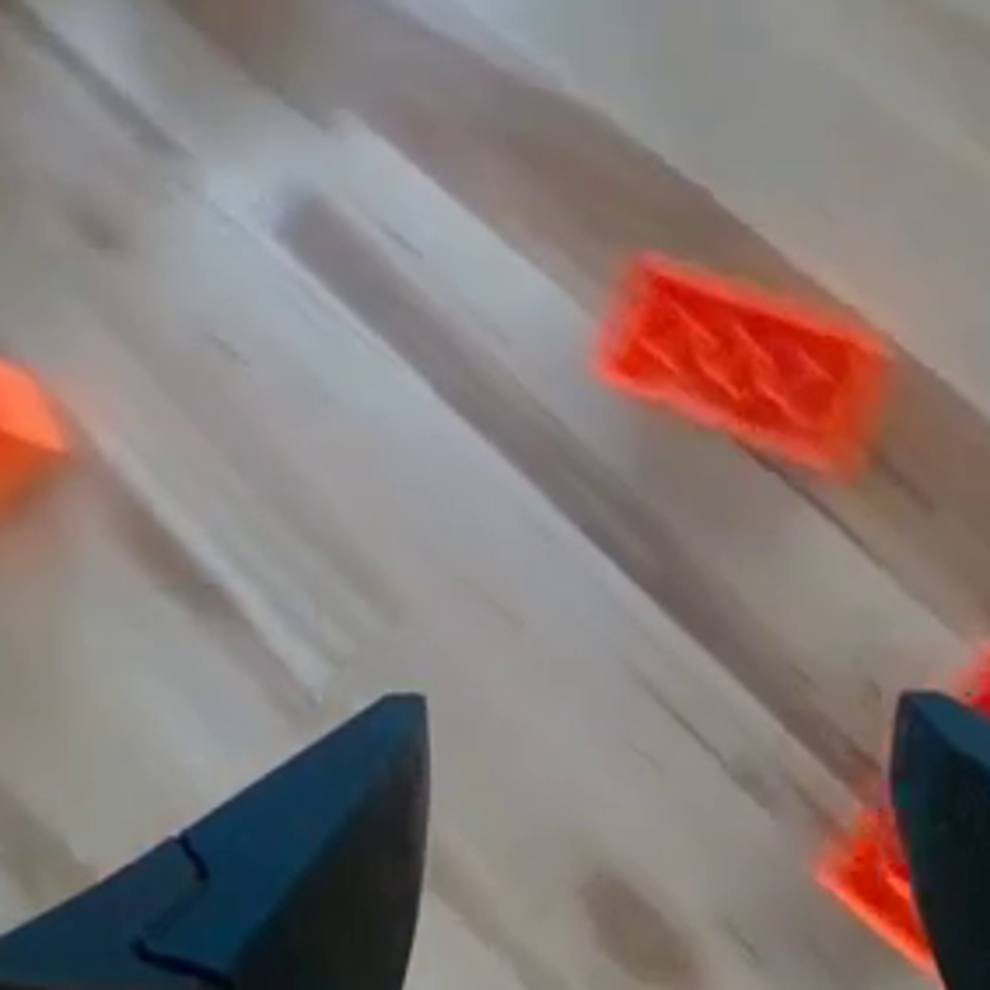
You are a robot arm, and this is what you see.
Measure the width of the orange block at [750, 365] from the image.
0.033 m
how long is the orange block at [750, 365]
0.068 m
